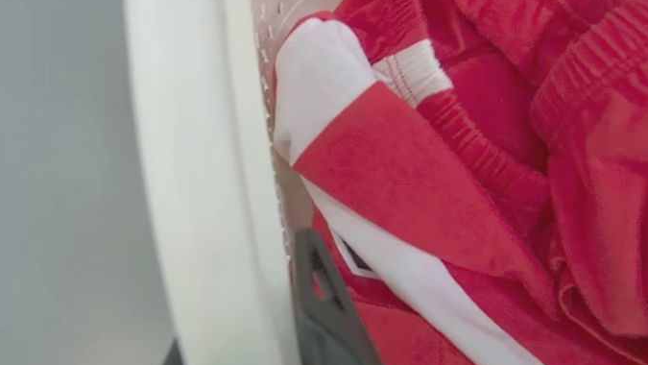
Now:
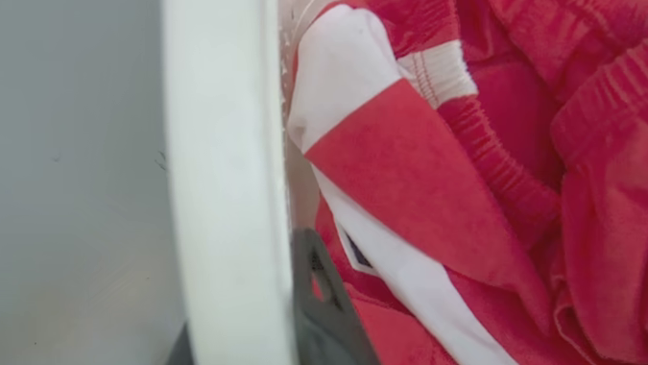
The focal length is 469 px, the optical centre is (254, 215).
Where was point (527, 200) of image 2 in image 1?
moved
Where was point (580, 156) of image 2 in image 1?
moved
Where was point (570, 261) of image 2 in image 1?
moved
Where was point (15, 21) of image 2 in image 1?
out of view
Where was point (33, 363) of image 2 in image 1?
out of view
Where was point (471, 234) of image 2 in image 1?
moved
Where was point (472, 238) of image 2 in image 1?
moved
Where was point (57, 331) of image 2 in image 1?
out of view
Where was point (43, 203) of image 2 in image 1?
out of view
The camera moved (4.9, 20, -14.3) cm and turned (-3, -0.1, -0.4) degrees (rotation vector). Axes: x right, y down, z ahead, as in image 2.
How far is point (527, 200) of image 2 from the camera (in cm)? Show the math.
In image 1: it moved, so can't triangulate
Estimated depth ≈ 14.5 cm
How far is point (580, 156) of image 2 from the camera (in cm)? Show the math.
In image 1: it moved, so can't triangulate
Estimated depth ≈ 13.6 cm
